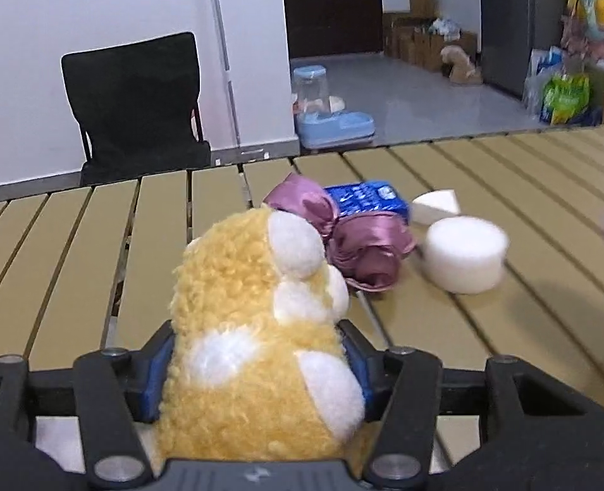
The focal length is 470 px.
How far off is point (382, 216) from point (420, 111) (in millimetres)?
2317

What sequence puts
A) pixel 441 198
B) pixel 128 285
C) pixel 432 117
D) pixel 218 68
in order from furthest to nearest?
pixel 432 117, pixel 218 68, pixel 441 198, pixel 128 285

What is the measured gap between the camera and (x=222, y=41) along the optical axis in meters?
1.54

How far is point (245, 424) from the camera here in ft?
0.31

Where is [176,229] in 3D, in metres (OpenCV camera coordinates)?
(-0.115, -0.014, 0.424)

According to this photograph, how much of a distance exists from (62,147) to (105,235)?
57.02 inches

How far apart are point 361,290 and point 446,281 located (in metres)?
0.06

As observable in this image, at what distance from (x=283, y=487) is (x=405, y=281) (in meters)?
0.29

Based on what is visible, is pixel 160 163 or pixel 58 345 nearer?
pixel 58 345

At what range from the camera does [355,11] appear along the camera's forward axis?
12.124ft

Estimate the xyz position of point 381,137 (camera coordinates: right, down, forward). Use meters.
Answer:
(0.365, -0.483, 2.080)

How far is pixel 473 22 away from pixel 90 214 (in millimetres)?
3490

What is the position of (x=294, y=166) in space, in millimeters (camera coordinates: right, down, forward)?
(-8, -90, 536)

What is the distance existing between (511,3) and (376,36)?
1.70 m

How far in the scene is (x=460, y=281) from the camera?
1.036 ft

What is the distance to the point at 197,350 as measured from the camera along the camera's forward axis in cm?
10.8

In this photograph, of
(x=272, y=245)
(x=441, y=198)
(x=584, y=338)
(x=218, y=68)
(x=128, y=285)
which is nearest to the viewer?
(x=272, y=245)

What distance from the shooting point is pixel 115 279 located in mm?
361

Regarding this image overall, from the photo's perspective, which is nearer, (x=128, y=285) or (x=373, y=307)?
(x=373, y=307)

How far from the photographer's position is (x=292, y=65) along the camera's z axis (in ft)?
11.81

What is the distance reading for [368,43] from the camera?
3858 millimetres

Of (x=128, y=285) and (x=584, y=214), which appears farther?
(x=584, y=214)

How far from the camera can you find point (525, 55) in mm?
2330
